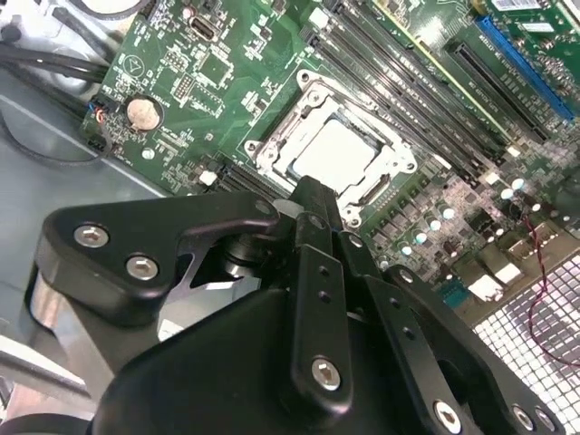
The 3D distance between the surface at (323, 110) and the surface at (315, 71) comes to 0.024 m.
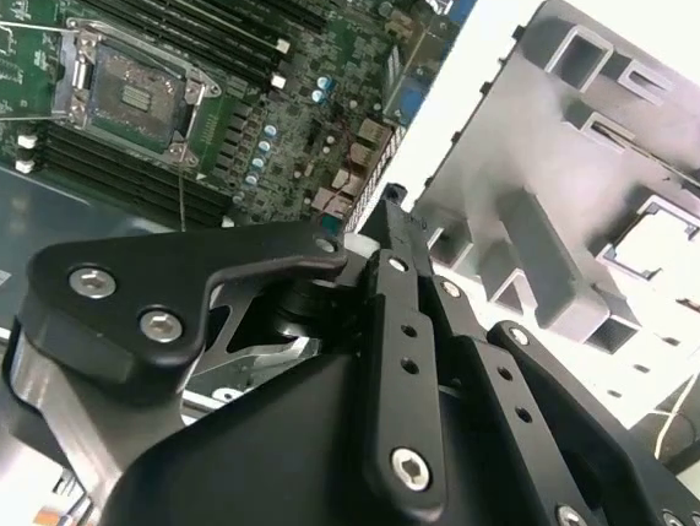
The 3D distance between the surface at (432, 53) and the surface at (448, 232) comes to 0.190 m.
